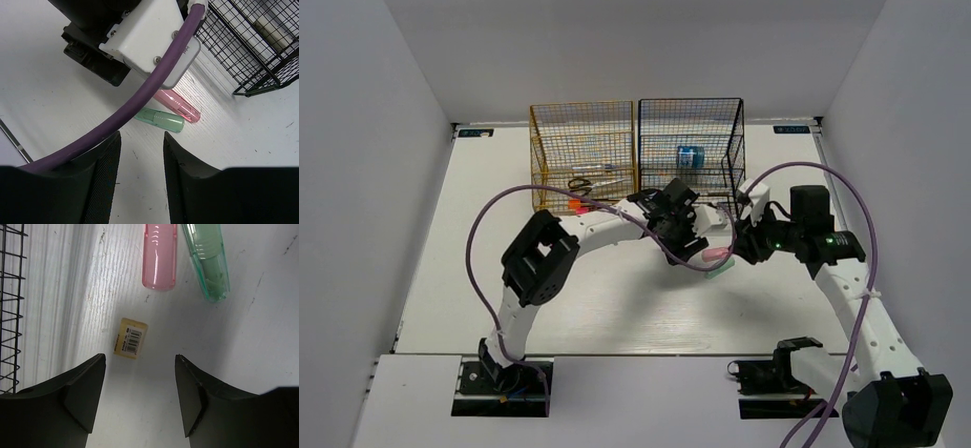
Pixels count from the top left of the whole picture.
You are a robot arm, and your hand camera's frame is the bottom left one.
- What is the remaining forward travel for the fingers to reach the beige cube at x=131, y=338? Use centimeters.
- About 1.9 cm along the axis.
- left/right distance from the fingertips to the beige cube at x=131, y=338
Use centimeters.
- 0.8 cm left.
